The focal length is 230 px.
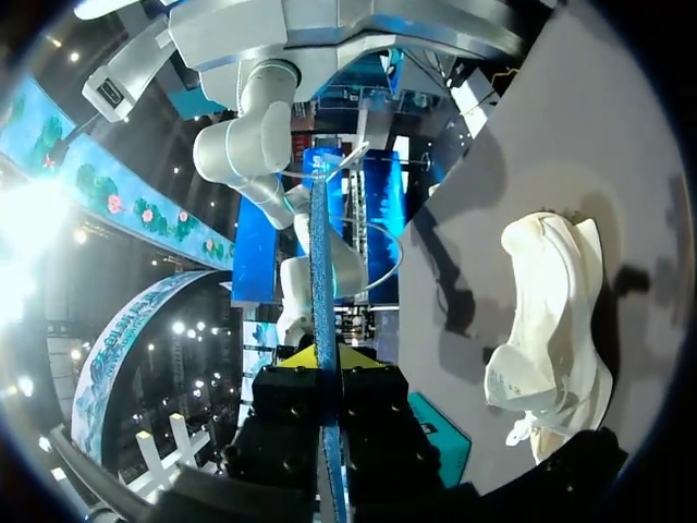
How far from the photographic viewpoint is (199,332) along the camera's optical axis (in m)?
4.750

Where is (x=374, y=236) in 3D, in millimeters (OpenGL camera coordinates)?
(331, 233, -2255)

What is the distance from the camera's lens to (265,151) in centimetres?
34.0

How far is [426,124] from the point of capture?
7.006ft

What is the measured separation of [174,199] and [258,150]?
5.179 meters

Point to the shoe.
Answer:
(549, 317)

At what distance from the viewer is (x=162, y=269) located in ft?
12.995

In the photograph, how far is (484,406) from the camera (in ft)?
0.990

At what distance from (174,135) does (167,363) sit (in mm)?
4960

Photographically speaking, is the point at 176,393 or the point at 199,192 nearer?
the point at 176,393

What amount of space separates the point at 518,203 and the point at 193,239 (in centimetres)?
558.3

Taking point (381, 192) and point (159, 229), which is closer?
point (381, 192)

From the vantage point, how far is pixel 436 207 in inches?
22.98

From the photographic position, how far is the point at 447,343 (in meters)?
0.501

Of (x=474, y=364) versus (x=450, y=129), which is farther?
(x=450, y=129)

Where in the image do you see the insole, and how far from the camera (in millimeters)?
(319, 284), 92 millimeters

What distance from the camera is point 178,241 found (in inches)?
157.55

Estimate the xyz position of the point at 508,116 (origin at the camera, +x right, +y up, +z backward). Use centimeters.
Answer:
(26.9, 23.2, -24.0)

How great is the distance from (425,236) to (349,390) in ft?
2.196
